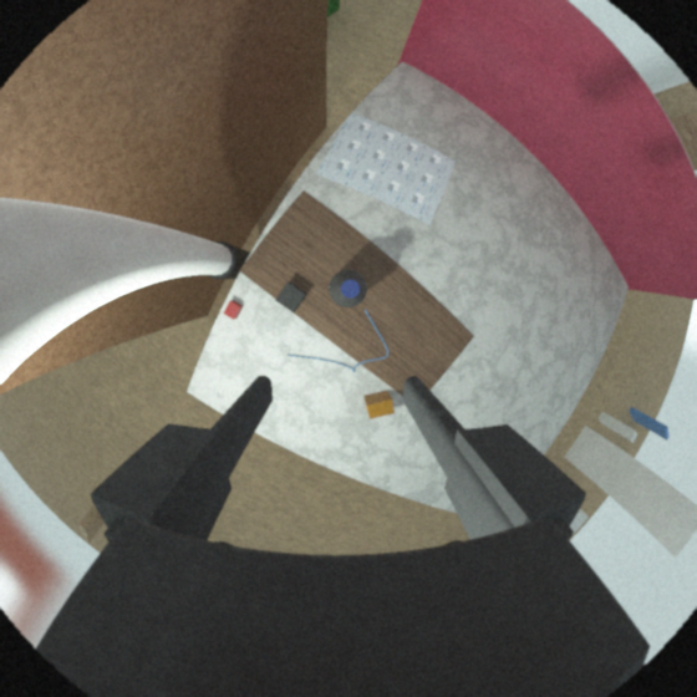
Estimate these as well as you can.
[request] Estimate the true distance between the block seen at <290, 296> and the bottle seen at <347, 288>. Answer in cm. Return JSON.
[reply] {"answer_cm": 17.9}
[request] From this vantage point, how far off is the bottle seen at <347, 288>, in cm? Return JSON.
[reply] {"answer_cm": 42.5}
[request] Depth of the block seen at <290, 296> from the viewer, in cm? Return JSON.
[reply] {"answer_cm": 55.6}
